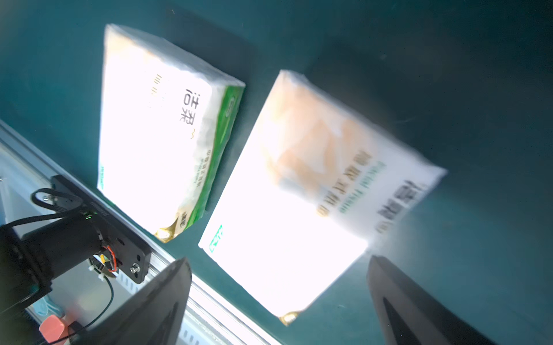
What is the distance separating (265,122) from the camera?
0.333 ft

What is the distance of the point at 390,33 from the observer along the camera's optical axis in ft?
0.374

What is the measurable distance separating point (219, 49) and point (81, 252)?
300mm

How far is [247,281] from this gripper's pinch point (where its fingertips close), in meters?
0.048

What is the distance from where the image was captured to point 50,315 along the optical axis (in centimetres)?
47.0

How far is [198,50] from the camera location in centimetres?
15.8

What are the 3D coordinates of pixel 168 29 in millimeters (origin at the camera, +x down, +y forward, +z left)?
(-107, 163, 90)

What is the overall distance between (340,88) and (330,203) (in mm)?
75

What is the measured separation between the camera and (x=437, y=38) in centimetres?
10.8

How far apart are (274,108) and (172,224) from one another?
122 millimetres

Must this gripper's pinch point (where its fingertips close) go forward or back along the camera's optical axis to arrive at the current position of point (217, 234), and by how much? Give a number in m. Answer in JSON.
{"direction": "forward", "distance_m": 0.038}

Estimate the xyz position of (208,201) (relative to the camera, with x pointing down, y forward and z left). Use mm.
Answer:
(35, 200, 70)

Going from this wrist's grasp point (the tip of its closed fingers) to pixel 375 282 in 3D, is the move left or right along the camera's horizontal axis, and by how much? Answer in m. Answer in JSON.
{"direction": "right", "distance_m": 0.047}

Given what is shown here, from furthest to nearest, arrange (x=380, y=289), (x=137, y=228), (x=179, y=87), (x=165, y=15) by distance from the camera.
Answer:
1. (x=137, y=228)
2. (x=165, y=15)
3. (x=179, y=87)
4. (x=380, y=289)

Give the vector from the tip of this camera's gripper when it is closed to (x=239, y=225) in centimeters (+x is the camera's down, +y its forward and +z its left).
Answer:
(-1.5, 3.0, 2.4)

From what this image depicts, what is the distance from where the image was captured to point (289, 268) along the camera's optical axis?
0.392ft

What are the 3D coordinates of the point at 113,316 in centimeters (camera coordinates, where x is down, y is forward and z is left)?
(4.3, 6.0, 5.0)

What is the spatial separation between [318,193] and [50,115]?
0.364 meters

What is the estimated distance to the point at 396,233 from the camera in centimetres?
14.3

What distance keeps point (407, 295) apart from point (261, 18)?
0.544ft

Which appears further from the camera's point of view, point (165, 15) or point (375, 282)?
point (165, 15)

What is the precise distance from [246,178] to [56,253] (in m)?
0.279

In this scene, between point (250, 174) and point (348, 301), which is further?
point (348, 301)

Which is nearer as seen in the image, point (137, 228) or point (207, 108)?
point (207, 108)

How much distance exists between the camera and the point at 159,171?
0.458 ft

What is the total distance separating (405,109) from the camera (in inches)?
4.77

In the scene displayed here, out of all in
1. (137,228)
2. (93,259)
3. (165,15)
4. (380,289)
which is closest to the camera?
(380,289)
